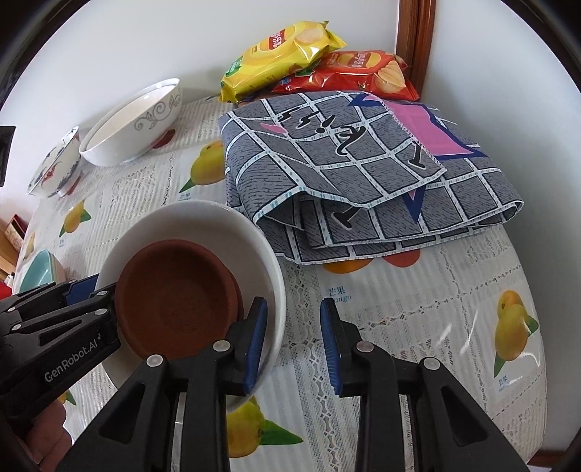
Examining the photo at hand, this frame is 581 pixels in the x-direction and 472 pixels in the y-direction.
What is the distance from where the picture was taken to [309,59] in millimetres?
201

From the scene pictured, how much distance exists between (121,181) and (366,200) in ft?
0.999

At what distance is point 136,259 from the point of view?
0.341 feet

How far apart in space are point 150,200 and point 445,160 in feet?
1.000

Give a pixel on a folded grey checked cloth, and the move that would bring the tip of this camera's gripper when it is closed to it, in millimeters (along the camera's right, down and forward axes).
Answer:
[362, 174], offset (51, -92, 31)

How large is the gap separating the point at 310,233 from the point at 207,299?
0.251ft

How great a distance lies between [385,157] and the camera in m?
0.172

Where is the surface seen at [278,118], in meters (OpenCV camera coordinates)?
(-0.016, -0.124, 0.189)

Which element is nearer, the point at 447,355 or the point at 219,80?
the point at 447,355

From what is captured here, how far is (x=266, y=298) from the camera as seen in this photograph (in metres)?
0.111

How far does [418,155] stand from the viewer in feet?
0.549

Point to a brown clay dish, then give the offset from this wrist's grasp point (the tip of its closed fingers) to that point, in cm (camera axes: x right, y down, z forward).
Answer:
(174,291), offset (-7.3, -1.1, -1.2)

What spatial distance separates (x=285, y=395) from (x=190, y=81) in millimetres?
494

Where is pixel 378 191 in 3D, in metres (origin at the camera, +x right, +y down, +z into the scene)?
(0.060, -0.041, 0.151)

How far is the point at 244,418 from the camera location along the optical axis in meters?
0.113

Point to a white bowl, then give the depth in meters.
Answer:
(203, 222), 0.124 meters

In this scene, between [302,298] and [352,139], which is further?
[352,139]

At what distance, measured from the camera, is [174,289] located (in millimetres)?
118

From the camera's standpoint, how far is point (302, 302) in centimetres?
15.0

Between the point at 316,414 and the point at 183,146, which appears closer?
the point at 316,414
